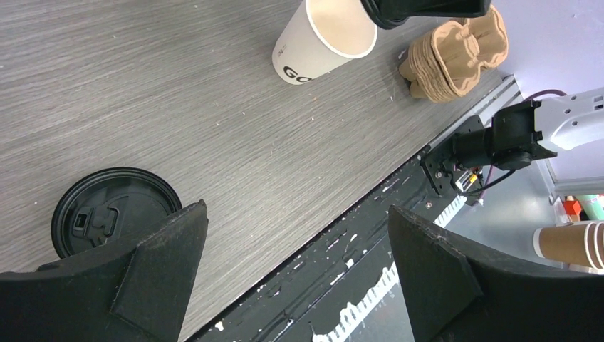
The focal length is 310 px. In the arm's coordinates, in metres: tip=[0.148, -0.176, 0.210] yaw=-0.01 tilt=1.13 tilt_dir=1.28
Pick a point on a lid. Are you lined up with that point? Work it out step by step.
Lid: pixel (122, 199)
Going straight down, the gripper lands at: (202, 219)
Error right in the image ≈ -0.075 m
Error up in the image ≈ 0.014 m
Image right, in the arm's axes = (cos(yaw), sin(yaw)) = (cos(-0.01), sin(-0.01)) = (1.000, -0.010)
Image up, in the arm's axes = (-sin(yaw), cos(yaw)) = (0.010, 1.000)
Move = error right × image right + error up × image up = -0.075 × (1.000, -0.010) + 0.014 × (0.010, 1.000) = (-0.075, 0.015) m
New position = tip + move = (0.148, -0.176) + (-0.075, 0.015) = (0.073, -0.161) m
Distance to move = √((-0.075)² + 0.015²) = 0.076 m
Lined up (within 0.02 m)? 0.076 ≥ 0.02, so no
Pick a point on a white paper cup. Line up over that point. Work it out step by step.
White paper cup: pixel (330, 19)
Going straight down, the gripper lands at: (202, 219)
Error right in the image ≈ 0.095 m
Error up in the image ≈ 0.203 m
Image right, in the arm's axes = (cos(yaw), sin(yaw)) = (cos(-0.01), sin(-0.01)) = (1.000, -0.010)
Image up, in the arm's axes = (-sin(yaw), cos(yaw)) = (0.010, 1.000)
Move = error right × image right + error up × image up = 0.095 × (1.000, -0.010) + 0.203 × (0.010, 1.000) = (0.097, 0.202) m
New position = tip + move = (0.148, -0.176) + (0.097, 0.202) = (0.245, 0.026) m
Distance to move = √(0.097² + 0.202²) = 0.224 m
Lined up to begin with (within 0.02 m)? 0.224 ≥ 0.02, so no
